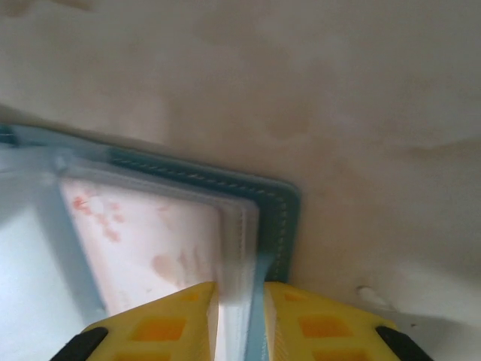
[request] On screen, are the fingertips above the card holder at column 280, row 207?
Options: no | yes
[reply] no
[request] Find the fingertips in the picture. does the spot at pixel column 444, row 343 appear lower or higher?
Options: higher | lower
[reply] lower
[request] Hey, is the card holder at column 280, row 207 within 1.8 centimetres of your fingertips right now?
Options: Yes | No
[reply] No
